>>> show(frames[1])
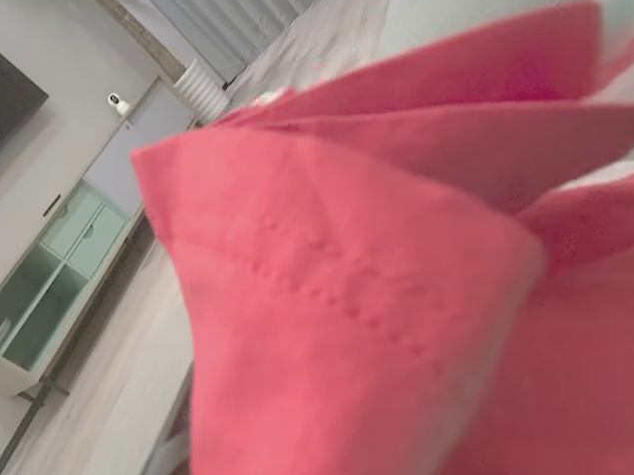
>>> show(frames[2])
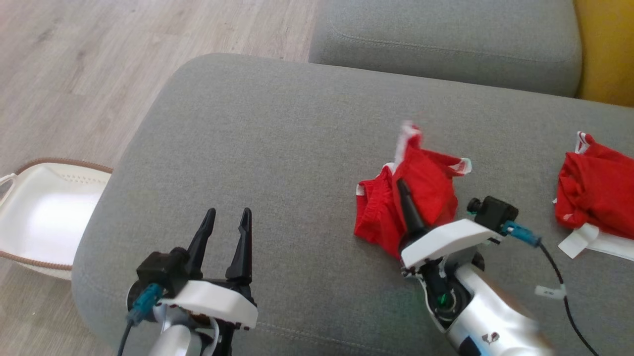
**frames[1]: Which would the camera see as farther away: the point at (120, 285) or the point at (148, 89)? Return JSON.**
{"value": "point at (148, 89)"}

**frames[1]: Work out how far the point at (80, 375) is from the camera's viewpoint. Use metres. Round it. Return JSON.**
{"value_m": 1.9}

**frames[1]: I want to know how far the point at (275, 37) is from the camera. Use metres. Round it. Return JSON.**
{"value_m": 4.0}

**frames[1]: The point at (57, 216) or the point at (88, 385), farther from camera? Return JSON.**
{"value": "point at (57, 216)"}

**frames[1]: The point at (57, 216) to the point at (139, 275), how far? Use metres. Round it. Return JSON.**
{"value_m": 0.5}

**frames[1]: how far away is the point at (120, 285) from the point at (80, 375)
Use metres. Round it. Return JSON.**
{"value_m": 0.6}

